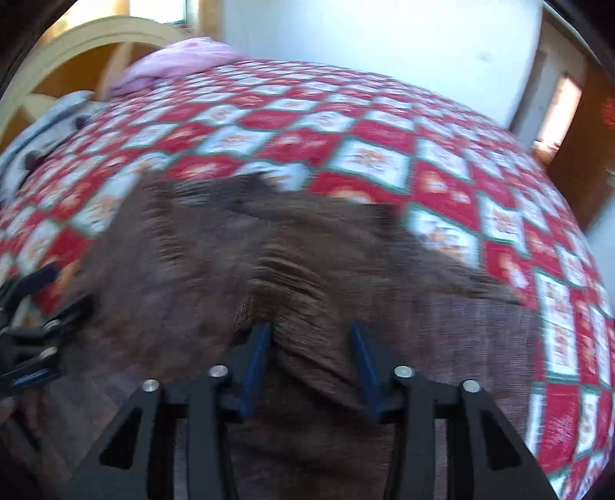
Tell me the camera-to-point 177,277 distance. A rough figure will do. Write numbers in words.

one hundred thirty-three millimetres

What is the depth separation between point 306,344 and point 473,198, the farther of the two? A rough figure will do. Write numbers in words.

one hundred nineteen millimetres

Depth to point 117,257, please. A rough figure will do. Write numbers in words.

one hundred forty-one millimetres

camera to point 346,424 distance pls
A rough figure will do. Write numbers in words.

ninety-six millimetres

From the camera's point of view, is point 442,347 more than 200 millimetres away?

no

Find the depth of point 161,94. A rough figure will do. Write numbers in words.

four hundred eighty-six millimetres

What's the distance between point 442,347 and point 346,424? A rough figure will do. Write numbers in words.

seventy-two millimetres

